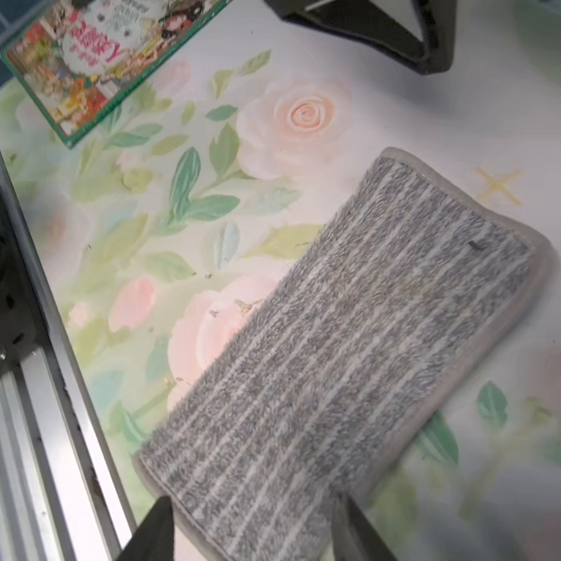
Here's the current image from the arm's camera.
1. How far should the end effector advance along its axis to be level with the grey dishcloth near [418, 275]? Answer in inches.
4.9 inches
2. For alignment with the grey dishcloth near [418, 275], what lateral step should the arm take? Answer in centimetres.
10.1 centimetres right
